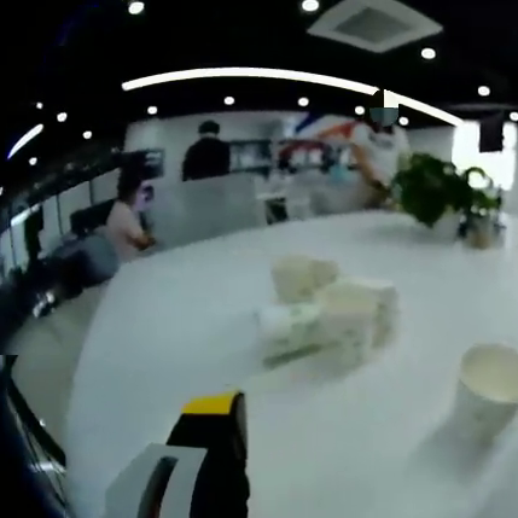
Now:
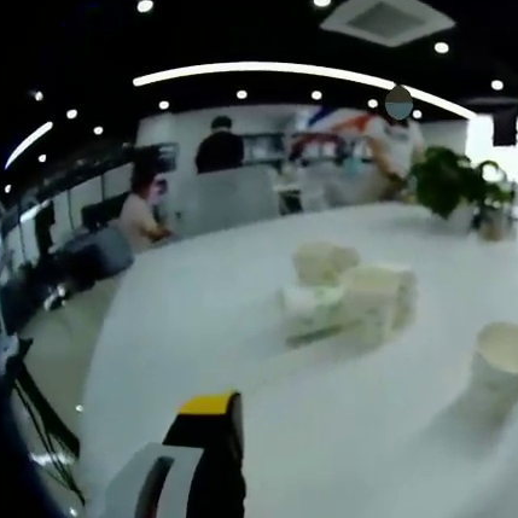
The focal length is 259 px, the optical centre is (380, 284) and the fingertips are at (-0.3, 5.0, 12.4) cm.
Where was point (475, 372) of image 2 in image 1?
[459, 399]
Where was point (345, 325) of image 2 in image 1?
[324, 344]
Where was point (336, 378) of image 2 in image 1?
[313, 401]
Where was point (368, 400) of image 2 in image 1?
[347, 425]
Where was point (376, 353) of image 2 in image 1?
[355, 374]
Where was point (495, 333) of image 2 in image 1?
[481, 357]
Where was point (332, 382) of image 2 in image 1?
[309, 405]
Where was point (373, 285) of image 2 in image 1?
[349, 304]
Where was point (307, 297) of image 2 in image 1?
[283, 316]
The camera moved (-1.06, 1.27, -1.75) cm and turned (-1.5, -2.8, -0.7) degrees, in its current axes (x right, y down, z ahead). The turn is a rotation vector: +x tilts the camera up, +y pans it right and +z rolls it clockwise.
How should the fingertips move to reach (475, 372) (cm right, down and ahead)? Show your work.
Match in image 1: (459, 399)
Lens distortion: too large to triangulate
Depth by eye ~ 20.9 cm
Right of the camera ~ 8.4 cm
Down from the camera ~ 7.8 cm
Offset = (right, down, depth) - fingertips = (8.4, 7.8, 20.9) - (-0.3, 5.0, 12.4) = (8.7, 2.8, 8.5) cm
Between the fingers? no
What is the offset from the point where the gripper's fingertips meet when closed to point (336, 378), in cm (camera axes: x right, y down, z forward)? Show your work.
Match in image 1: (313, 401)
Lens distortion: too large to triangulate
Depth by eye ~ 27.5 cm
Right of the camera ~ -4.9 cm
Down from the camera ~ 10.5 cm
Offset = (right, down, depth) - fingertips = (-4.9, 10.5, 27.5) - (-0.3, 5.0, 12.4) = (-4.6, 5.5, 15.1) cm
Between the fingers? no
